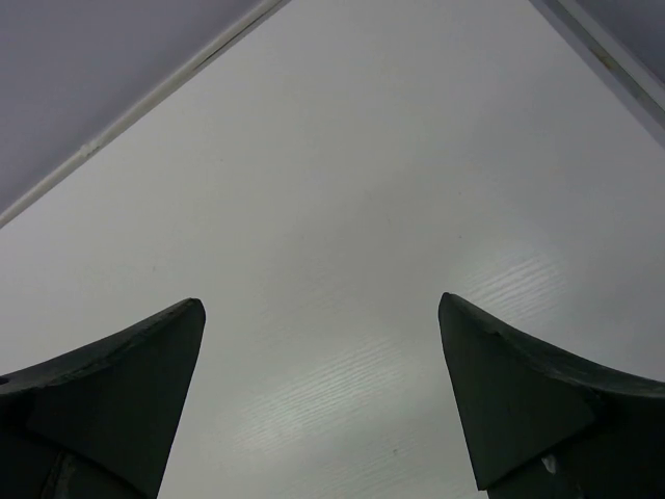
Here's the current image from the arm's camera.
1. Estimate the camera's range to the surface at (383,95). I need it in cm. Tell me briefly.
The camera is 38.7 centimeters from the surface at (383,95).
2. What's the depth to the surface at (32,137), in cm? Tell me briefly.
Roughly 49.4 centimeters.
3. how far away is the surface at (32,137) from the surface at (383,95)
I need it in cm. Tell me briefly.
approx 42.8 centimeters
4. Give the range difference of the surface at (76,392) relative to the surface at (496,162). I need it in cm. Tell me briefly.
My estimate is -25.9 centimeters.
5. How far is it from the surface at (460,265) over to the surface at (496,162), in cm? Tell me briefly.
9.0 centimeters
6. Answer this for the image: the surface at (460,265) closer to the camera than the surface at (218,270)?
Yes
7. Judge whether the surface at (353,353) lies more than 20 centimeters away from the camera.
Yes
